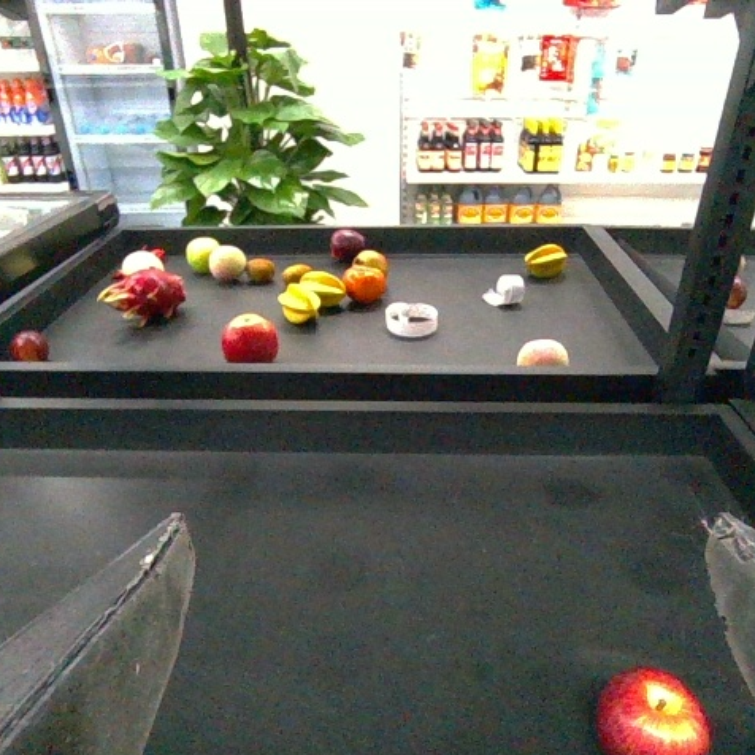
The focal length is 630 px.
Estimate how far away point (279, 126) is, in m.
2.027
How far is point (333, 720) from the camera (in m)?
0.534
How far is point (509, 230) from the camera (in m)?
1.471
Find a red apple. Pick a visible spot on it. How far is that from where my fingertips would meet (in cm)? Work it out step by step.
Where the fingertips would meet: at (434, 529), depth: about 10.0 cm
Red apple: at (652, 719), depth: about 46.6 cm
Ahead = object depth - fingertip depth = 46.6 - 10.0 = 36.6 cm
Right of the fingertips: about 19.2 cm
Down from the fingertips: about 22.4 cm
Distance = sqrt(ahead^2 + right^2 + down^2) = sqrt(36.6^2 + 19.2^2 + 22.4^2) = 47.0 cm
